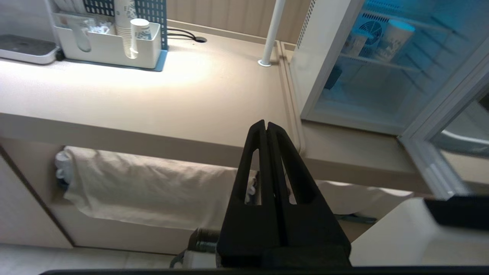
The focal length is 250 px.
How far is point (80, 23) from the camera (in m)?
0.721
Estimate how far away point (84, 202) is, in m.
0.958
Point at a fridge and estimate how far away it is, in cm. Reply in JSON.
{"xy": [386, 50], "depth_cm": 71.1}
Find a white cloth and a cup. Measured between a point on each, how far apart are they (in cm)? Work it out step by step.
White cloth: at (130, 188), depth ≈ 97.0 cm
Cup: at (399, 31), depth ≈ 66.9 cm
Difference in the image plane ≈ 99.4 cm
Depth difference = 97.0 − 66.9 = 30.1 cm
Straight-line distance = √(difference in the image plane² + depth difference²) = √(99.4² + 30.1²) = 103.9 cm
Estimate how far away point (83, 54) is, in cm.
77.6
